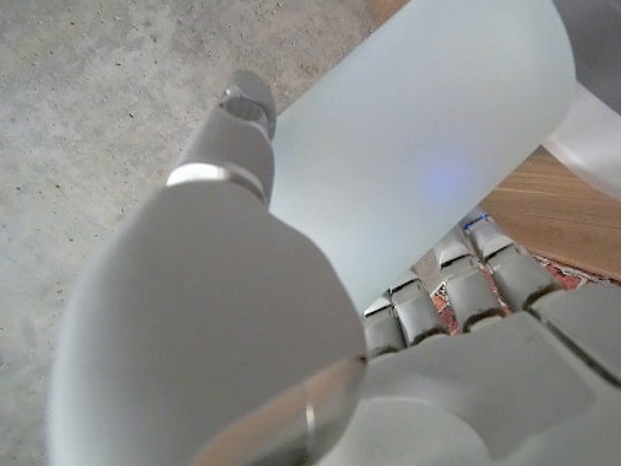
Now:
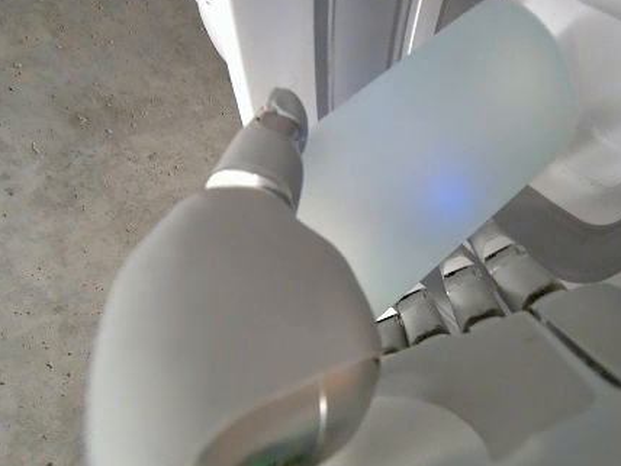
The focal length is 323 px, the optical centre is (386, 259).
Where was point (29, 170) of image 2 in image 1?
[163, 16]
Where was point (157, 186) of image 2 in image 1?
[264, 27]
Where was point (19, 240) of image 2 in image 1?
[170, 85]
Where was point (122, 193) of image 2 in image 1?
[237, 37]
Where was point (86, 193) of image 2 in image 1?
[209, 38]
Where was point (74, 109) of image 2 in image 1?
out of view
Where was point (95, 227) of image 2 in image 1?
[221, 72]
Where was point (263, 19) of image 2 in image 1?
out of view
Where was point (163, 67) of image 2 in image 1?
out of view
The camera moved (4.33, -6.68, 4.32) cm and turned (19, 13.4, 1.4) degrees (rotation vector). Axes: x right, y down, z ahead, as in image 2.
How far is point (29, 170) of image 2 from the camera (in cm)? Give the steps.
Match in image 1: (163, 16)
Lens distortion: small, but non-square pixels can throw off triangulation
Depth by eye ≈ 56.4 cm
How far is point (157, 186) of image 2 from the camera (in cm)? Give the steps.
Match in image 1: (264, 27)
Lens distortion: small, but non-square pixels can throw off triangulation
Depth by eye ≈ 65.8 cm
